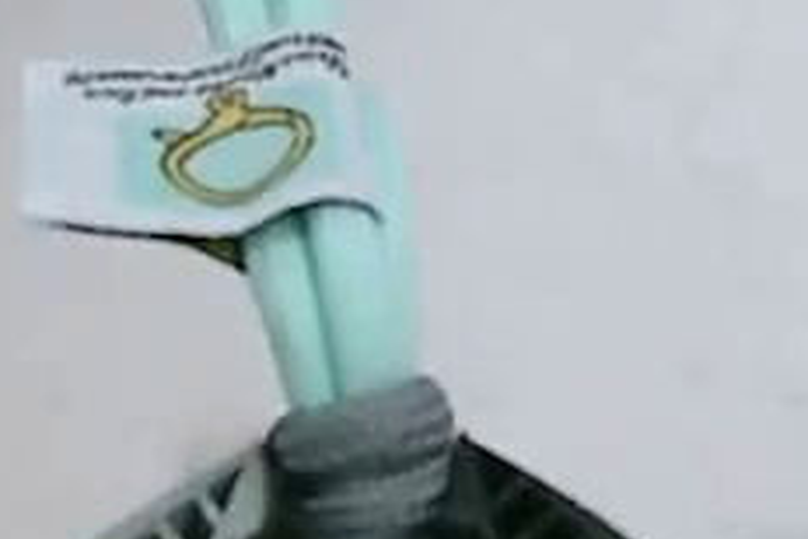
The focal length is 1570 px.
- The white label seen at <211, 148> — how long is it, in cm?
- 2.9 cm
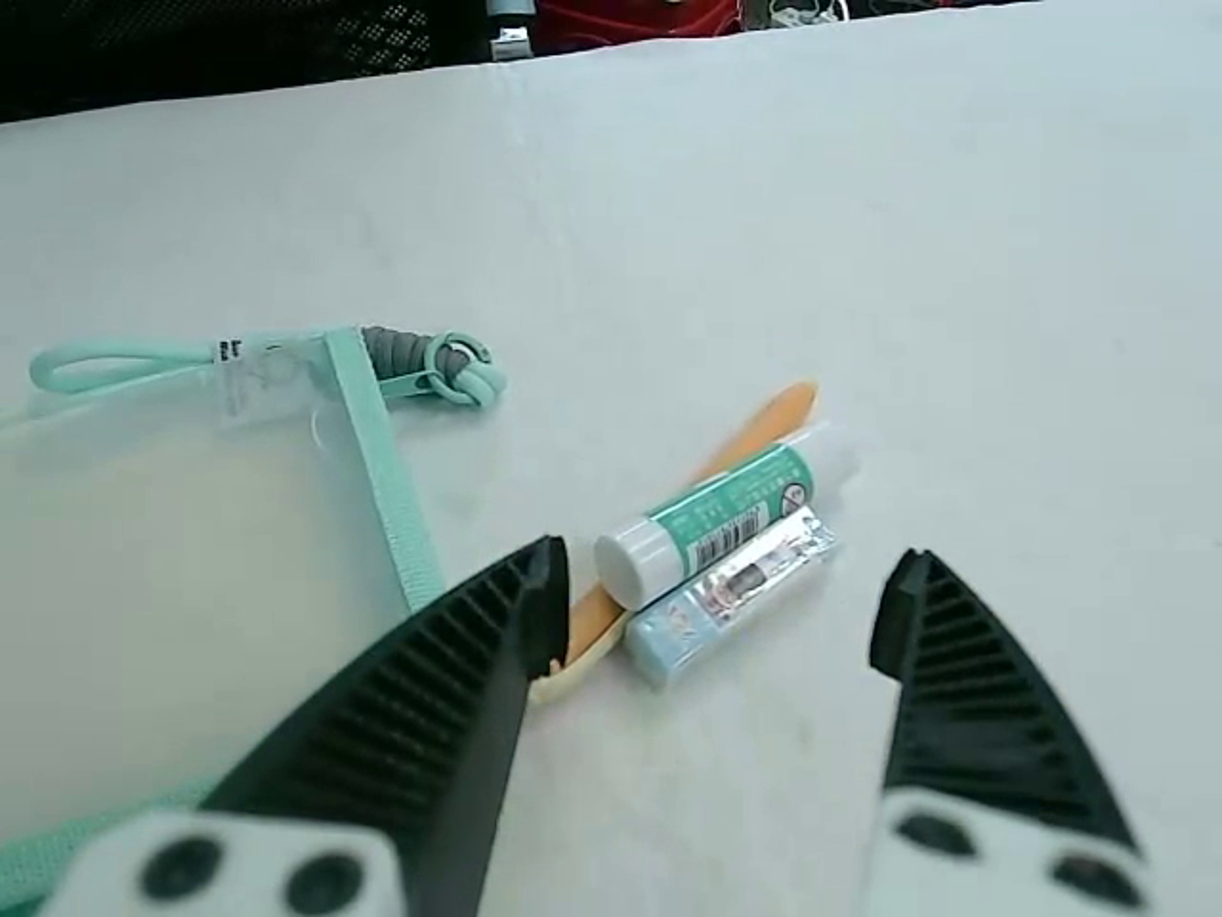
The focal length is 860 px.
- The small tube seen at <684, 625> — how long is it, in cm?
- 6.1 cm
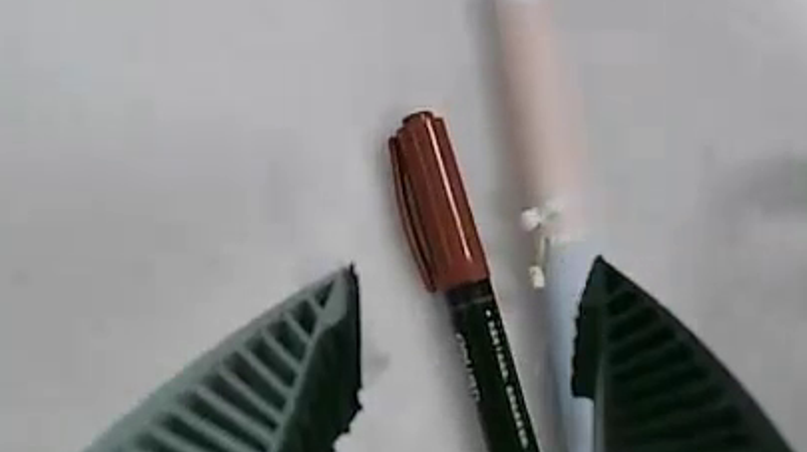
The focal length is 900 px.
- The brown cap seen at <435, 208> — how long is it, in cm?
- 4.1 cm
